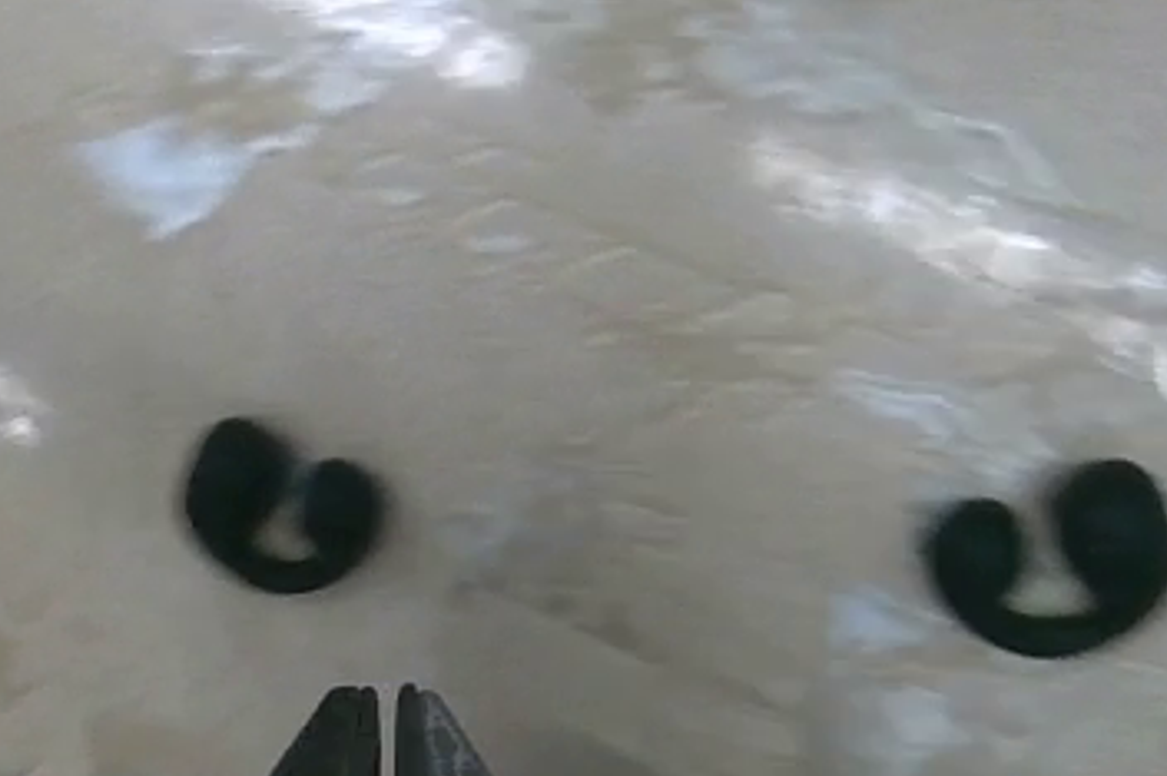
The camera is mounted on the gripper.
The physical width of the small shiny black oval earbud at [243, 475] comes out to 18 mm.
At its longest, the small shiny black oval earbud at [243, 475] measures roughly 27 mm.
